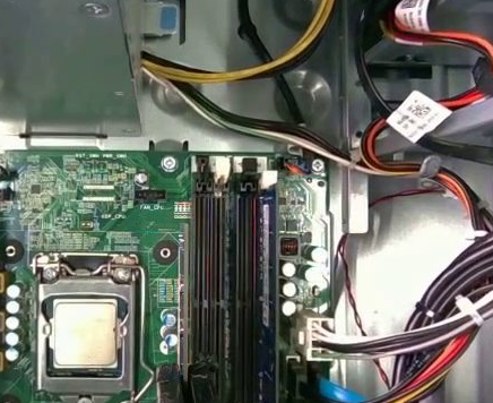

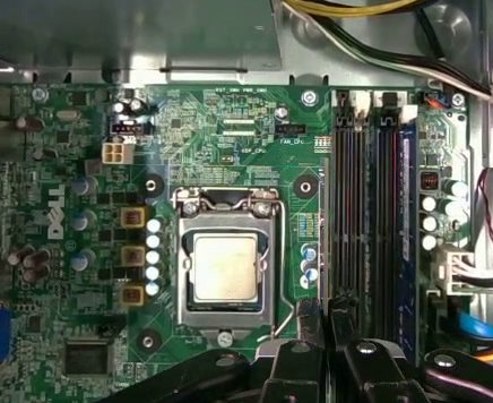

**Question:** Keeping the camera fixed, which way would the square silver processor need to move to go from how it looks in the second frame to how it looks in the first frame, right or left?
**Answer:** left

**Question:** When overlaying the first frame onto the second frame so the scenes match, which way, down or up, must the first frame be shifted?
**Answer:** up

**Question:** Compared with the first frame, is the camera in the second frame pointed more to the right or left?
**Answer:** left

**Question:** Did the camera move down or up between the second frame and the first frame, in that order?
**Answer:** up

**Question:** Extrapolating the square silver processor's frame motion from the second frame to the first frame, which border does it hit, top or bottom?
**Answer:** bottom

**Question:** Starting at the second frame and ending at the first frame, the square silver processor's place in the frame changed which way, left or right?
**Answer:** left

